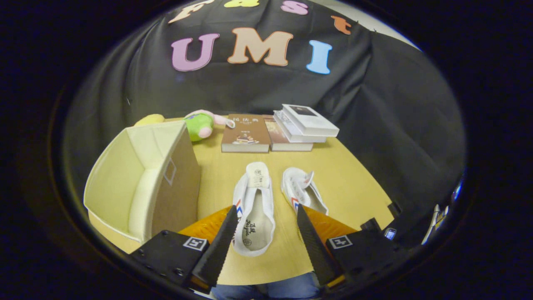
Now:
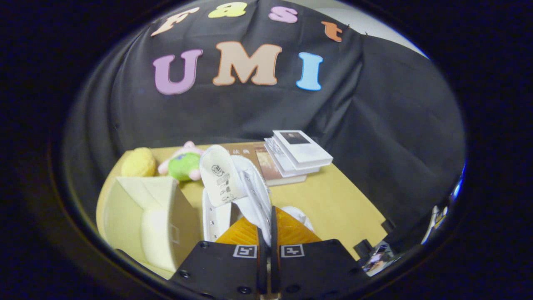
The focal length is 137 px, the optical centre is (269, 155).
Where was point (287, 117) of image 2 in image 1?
[296, 97]
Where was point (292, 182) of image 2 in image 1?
[298, 150]
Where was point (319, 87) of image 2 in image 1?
[328, 71]
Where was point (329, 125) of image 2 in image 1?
[337, 107]
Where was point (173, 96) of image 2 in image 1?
[189, 72]
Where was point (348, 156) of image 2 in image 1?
[355, 138]
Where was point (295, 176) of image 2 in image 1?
[302, 143]
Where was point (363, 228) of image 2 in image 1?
[370, 200]
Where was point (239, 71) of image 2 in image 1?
[253, 52]
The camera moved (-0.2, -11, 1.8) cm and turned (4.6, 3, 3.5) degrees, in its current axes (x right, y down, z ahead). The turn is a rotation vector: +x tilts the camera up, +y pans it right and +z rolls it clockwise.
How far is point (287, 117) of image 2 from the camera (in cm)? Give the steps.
Match in image 1: (296, 97)
Lens distortion: too large to triangulate
Depth by eye ~ 87.2 cm
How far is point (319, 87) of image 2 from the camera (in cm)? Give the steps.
Match in image 1: (328, 71)
Lens distortion: too large to triangulate
Depth by eye ~ 79.1 cm
